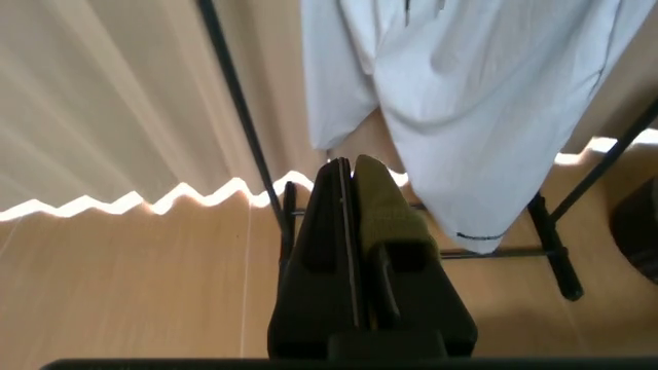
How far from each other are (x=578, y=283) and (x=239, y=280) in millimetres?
907

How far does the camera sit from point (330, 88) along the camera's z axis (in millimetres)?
712

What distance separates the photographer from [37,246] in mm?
1072

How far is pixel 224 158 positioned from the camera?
1024mm

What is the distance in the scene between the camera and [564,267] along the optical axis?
0.874 meters

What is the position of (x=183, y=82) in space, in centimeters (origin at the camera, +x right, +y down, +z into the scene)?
(-32.5, -22.8, 75.7)

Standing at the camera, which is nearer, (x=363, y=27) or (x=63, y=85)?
(x=363, y=27)

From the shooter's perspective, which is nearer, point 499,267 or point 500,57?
point 500,57

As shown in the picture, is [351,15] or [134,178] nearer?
[351,15]

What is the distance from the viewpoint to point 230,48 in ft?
2.234

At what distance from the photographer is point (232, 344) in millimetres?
870

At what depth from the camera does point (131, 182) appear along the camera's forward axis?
3.338 ft

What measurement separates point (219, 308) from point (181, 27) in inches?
27.77

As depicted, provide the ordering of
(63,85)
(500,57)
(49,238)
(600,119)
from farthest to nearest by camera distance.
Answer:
(49,238), (600,119), (63,85), (500,57)

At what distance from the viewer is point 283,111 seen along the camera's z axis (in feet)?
2.737

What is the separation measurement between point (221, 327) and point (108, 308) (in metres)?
0.344

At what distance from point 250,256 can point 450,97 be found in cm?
74.4

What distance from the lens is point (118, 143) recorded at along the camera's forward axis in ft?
2.866

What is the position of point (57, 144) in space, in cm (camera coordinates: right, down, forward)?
(-69.3, -9.9, 85.1)

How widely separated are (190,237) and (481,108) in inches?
35.93

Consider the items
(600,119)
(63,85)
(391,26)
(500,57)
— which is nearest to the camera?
(500,57)

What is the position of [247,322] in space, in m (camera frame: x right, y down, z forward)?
(-0.215, 0.374, 0.897)

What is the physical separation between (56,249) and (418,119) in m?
1.186
